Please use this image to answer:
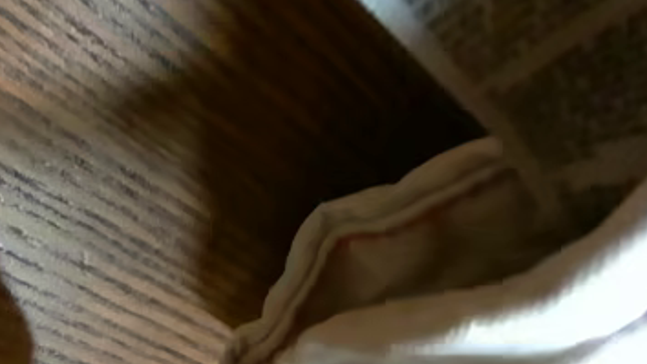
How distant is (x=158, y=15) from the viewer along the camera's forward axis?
0.268 ft

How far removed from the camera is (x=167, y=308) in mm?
104

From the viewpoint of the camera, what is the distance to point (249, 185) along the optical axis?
0.328 ft

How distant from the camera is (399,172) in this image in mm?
112

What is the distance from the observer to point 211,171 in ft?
0.31

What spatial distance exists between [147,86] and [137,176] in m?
0.01

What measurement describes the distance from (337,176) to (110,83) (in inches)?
1.67

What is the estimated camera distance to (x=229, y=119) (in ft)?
0.30

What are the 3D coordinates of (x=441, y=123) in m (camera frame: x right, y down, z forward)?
(0.021, -0.011, 0.111)

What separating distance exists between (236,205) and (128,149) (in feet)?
0.07

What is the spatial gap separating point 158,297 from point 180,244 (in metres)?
0.01

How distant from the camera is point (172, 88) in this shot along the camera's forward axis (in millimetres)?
87

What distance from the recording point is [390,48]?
10.0cm

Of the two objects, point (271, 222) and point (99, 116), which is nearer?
point (99, 116)

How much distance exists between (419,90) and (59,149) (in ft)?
0.20

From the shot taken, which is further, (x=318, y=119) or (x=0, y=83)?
(x=318, y=119)

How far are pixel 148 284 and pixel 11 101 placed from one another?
38 mm

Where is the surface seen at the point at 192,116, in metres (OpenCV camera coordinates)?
(-0.020, -0.010, 0.090)

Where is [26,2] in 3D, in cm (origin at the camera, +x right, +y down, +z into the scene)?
(-3.8, -2.3, 7.4)

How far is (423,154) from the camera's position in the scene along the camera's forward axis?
4.44 inches
